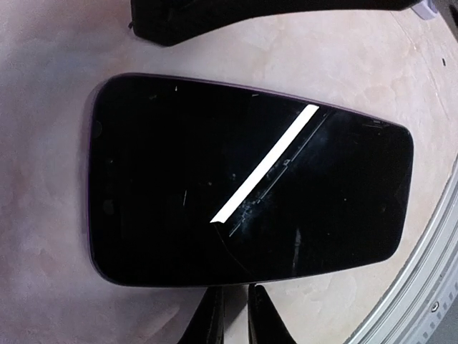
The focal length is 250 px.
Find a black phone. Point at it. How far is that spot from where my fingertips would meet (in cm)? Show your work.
Where the fingertips would meet: at (232, 297), depth ≈ 9.4 cm
Black phone: at (223, 184), depth ≈ 8.5 cm
Forward = object depth - fingertip depth = 8.5 - 9.4 = -0.9 cm
Right of the fingertips ≈ -0.3 cm
Down from the fingertips ≈ -4.7 cm
Total distance = √(forward² + right² + down²) = √((-0.9)² + (-0.3)² + (-4.7)²) = 4.8 cm
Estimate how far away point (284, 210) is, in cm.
9.2
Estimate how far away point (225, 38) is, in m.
0.087
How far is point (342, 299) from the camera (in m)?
0.113
